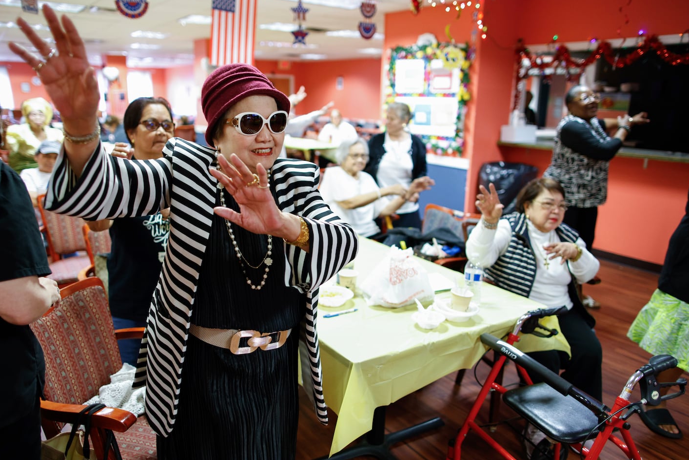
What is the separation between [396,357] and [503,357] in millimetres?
500

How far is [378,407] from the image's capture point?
7.65ft

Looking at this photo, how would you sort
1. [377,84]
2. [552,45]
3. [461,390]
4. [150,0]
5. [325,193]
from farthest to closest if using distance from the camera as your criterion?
[377,84] → [150,0] → [552,45] → [325,193] → [461,390]

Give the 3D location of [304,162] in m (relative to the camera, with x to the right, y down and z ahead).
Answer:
(-0.10, -0.17, 1.26)

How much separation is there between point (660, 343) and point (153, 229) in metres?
2.61

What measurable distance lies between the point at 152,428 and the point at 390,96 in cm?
649

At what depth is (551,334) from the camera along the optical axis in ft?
6.91

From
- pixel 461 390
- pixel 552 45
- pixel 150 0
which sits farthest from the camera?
pixel 150 0

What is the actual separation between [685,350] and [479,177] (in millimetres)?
4048

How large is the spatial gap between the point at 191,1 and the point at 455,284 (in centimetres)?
663

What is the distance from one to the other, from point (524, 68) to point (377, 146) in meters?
3.32

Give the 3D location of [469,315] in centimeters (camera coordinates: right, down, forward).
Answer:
(52, 36, 210)

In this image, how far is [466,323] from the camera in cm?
211

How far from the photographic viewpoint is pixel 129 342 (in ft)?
6.98

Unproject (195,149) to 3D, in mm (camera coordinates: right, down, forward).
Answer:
(-343, -185, 1142)

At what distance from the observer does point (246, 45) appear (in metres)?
4.77

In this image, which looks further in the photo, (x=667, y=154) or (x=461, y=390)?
(x=667, y=154)

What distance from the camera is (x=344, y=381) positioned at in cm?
177

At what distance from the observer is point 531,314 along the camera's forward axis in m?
2.08

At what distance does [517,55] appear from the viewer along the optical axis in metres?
6.43

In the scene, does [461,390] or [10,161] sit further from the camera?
[10,161]

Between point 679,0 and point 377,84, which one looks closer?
point 679,0

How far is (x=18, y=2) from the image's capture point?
7.46 metres
